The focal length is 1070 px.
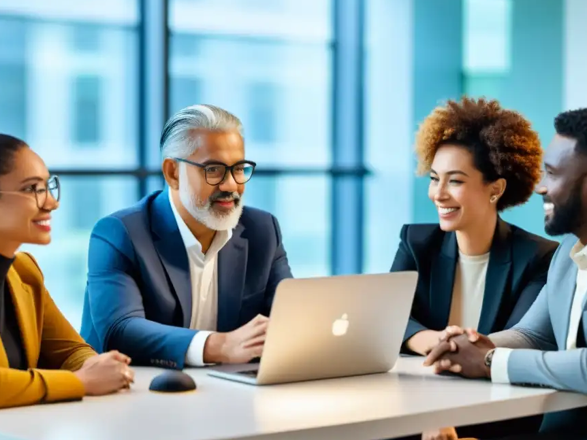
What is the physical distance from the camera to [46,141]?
6.65 metres

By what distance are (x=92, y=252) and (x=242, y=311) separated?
48 centimetres

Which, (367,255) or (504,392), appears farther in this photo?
(367,255)

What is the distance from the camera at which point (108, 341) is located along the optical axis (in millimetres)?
2834

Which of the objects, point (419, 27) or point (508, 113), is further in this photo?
point (419, 27)

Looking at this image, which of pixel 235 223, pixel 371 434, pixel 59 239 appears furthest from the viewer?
pixel 59 239

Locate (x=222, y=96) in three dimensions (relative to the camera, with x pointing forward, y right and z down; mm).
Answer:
(7689, -510, -889)

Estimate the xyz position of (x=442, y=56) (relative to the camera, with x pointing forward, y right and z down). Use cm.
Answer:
(762, 106, -116)

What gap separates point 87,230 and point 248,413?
4811 mm

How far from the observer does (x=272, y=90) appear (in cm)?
797

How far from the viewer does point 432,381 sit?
8.49 ft

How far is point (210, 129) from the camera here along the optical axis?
10.1 feet

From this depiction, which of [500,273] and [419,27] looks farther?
[419,27]

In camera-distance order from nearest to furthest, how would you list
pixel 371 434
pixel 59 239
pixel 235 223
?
pixel 371 434 < pixel 235 223 < pixel 59 239

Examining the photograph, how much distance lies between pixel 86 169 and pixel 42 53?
1.09m

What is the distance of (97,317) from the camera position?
2.87 metres

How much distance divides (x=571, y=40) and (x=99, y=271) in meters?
4.51

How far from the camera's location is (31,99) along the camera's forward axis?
664 cm

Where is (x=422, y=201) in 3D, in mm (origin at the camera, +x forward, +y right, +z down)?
(7530, 906, -129)

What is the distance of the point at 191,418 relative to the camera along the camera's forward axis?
6.86ft

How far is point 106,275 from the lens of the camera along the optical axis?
2903 millimetres

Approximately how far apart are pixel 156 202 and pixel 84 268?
3.90 m

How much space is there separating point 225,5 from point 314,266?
1984 mm
